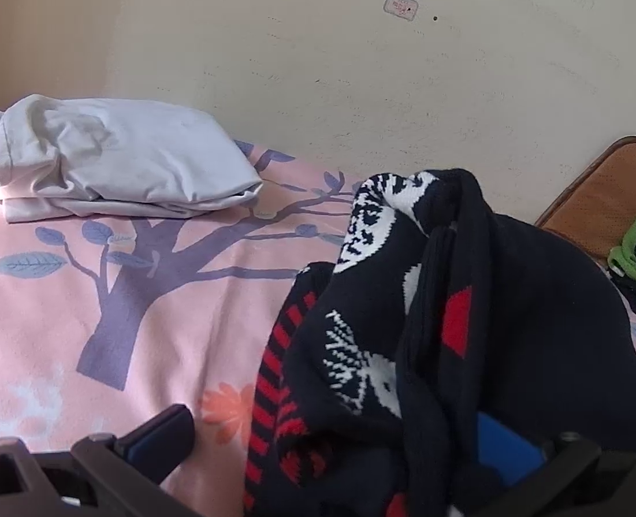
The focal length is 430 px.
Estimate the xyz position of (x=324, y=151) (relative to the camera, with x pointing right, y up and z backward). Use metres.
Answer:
(0.007, 0.121, -0.478)

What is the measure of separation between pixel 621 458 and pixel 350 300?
0.099 m

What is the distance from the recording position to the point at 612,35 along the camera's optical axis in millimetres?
397

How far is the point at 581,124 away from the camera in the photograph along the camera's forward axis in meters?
0.459

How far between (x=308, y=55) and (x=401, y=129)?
13.2 cm

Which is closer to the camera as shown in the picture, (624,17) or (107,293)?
(107,293)

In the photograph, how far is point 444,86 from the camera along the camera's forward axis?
443 millimetres

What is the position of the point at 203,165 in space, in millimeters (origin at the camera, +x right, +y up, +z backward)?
(-85, 70, -308)

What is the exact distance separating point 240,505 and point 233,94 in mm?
416

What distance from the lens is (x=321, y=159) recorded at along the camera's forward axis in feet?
1.581

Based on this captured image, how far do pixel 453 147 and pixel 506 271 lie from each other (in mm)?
378

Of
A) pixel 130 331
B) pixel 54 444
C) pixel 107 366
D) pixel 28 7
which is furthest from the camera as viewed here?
pixel 28 7

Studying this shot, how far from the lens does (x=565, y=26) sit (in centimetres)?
39.9

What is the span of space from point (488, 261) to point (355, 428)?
0.220ft

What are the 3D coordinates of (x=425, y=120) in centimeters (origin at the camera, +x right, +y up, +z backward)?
(11.9, 15.9, -46.3)

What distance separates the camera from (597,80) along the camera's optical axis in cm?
42.9

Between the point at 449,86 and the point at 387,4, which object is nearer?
the point at 387,4

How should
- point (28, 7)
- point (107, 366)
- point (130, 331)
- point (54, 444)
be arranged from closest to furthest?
point (54, 444), point (107, 366), point (130, 331), point (28, 7)

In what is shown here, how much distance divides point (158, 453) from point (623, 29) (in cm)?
62.8

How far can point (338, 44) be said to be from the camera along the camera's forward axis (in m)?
0.420

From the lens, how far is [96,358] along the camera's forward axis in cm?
15.7

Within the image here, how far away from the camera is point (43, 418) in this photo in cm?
12.3

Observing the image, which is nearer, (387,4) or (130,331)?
(130,331)
